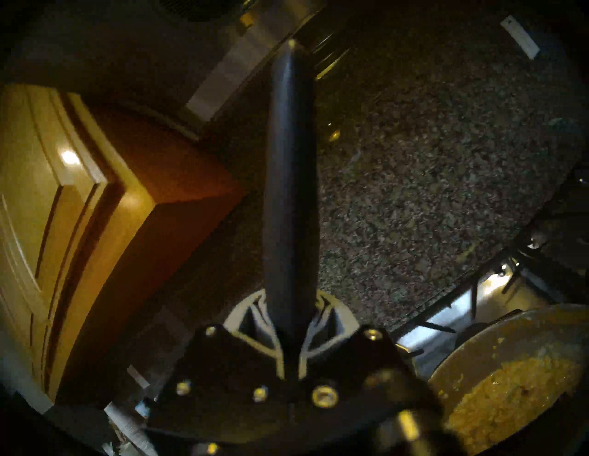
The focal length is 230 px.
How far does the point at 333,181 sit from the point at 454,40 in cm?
40.3

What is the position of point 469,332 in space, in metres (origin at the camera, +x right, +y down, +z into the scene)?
(0.283, 0.168, 0.306)

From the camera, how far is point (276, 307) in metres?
0.083

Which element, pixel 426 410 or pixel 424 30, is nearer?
pixel 426 410

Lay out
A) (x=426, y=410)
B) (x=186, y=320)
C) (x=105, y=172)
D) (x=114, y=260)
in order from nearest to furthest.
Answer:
(x=426, y=410) < (x=105, y=172) < (x=114, y=260) < (x=186, y=320)

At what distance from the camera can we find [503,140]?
1.242ft

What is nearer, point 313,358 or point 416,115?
point 313,358

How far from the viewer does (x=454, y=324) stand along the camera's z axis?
1.112 ft

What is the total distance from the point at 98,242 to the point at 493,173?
710 mm

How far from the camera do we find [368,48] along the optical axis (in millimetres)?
402

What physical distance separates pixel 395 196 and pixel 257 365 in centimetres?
45.8

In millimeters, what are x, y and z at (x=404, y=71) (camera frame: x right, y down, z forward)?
(228, -310, 398)

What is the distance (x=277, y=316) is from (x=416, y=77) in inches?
20.59

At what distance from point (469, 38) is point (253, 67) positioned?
1.529ft

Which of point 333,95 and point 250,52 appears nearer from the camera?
point 250,52

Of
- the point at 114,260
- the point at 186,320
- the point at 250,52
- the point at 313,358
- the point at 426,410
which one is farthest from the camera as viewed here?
the point at 186,320

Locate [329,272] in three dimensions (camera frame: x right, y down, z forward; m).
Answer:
(0.090, 0.107, 0.508)

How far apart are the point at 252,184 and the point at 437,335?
1.541 feet

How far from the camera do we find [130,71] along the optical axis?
27.3 centimetres

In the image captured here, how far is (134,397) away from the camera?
78.6cm

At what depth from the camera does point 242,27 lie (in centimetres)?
33.7

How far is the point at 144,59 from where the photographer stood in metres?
0.274

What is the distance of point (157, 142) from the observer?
13.93 inches
